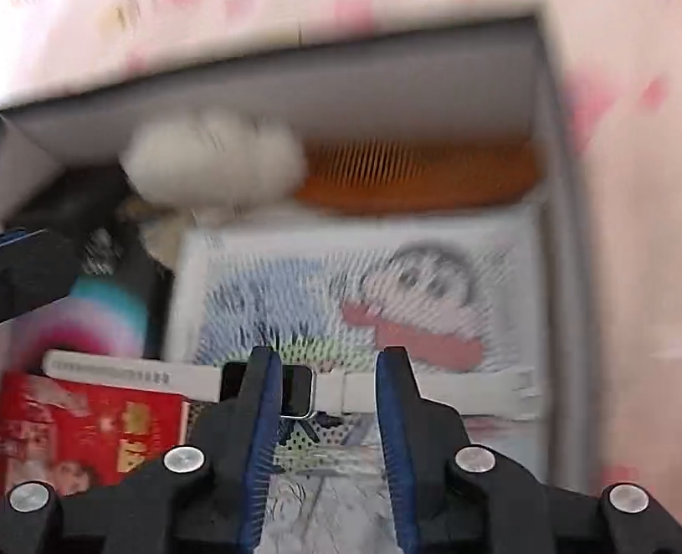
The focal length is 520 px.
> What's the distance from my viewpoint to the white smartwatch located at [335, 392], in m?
Roughly 0.206 m from the viewpoint.
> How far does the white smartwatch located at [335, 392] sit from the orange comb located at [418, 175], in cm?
It comes to 10.4 cm.
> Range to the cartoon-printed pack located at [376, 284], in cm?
21.6 cm or so.
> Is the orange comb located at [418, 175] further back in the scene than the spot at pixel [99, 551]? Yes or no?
yes
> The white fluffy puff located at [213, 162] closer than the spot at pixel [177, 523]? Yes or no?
no
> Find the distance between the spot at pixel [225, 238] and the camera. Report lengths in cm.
24.4 cm.
